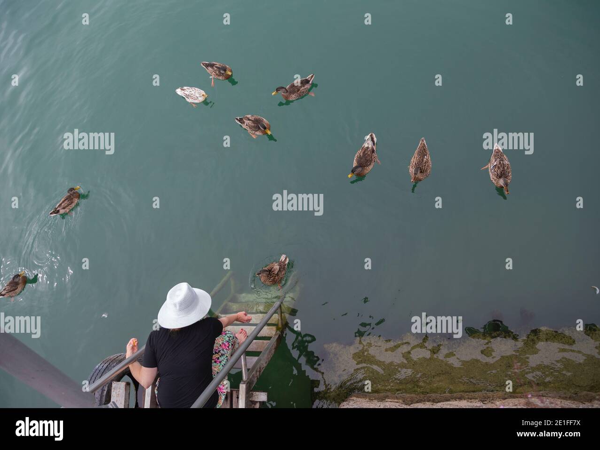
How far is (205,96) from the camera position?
28.0 ft

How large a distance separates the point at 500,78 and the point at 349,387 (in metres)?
6.68

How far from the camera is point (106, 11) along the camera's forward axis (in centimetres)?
1033

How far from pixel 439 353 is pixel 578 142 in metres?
4.80

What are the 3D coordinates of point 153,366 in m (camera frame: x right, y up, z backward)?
(-1.53, -1.48, -4.06)

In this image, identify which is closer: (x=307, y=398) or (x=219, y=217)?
(x=307, y=398)

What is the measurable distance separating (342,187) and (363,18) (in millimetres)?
4287

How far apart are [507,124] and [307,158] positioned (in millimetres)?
3880

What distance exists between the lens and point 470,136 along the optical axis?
7.46m

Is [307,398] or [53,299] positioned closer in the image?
[307,398]

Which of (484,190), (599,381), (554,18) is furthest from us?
(554,18)

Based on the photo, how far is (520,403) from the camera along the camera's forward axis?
5.37 metres

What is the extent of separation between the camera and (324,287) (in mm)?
6807

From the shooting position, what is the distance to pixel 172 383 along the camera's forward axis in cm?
406

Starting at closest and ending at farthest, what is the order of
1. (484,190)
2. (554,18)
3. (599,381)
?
(599,381) → (484,190) → (554,18)

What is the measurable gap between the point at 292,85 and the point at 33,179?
5.97 meters

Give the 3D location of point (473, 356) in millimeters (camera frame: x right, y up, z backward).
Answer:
(2653, -2009, -5980)

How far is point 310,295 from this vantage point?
6786 millimetres

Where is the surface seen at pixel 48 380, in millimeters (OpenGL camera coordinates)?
(-2987, -1839, -4601)

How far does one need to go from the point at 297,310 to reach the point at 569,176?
5466 millimetres

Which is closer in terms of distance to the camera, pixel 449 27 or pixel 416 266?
pixel 416 266

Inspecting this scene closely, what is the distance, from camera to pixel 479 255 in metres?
6.72

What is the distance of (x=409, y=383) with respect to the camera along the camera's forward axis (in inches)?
229
